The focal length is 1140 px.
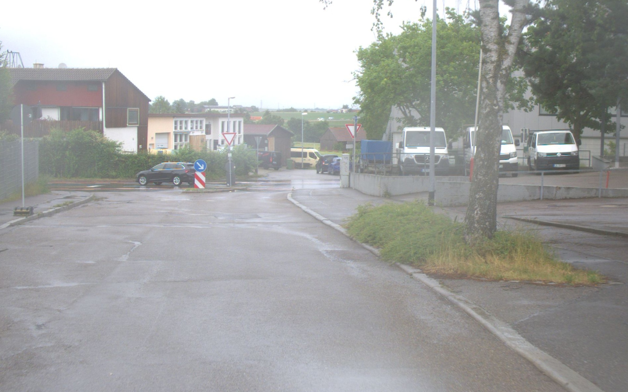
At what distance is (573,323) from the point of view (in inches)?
408

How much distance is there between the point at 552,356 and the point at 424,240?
7.78 m

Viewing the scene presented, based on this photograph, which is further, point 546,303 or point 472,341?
point 546,303

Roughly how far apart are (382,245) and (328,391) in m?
11.8

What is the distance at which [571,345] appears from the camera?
368 inches

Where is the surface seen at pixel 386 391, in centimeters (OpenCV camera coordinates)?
(49, 132, 773)

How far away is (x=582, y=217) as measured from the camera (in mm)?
24021

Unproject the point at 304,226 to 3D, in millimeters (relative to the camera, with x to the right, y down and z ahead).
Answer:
(-211, 673, 25262)

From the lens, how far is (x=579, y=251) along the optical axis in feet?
54.8

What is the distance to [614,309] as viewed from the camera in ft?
36.2

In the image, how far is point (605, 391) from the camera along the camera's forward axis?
7.59 metres

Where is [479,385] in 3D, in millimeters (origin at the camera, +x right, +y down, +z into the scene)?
(1168, 1327, 8040)

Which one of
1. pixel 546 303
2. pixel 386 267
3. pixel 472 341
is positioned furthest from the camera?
pixel 386 267

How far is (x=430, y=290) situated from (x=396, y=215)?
717 cm

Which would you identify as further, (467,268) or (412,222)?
(412,222)

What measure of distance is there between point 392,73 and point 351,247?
115ft

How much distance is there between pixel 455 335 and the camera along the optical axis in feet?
33.7

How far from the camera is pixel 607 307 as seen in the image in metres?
11.2

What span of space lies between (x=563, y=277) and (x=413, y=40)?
43433 millimetres

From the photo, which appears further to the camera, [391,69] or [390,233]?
[391,69]

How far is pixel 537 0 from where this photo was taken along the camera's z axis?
17833 millimetres

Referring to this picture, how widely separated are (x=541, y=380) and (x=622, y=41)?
11802 mm

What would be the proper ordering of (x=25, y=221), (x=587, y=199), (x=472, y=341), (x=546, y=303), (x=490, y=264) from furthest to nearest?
(x=587, y=199) → (x=25, y=221) → (x=490, y=264) → (x=546, y=303) → (x=472, y=341)
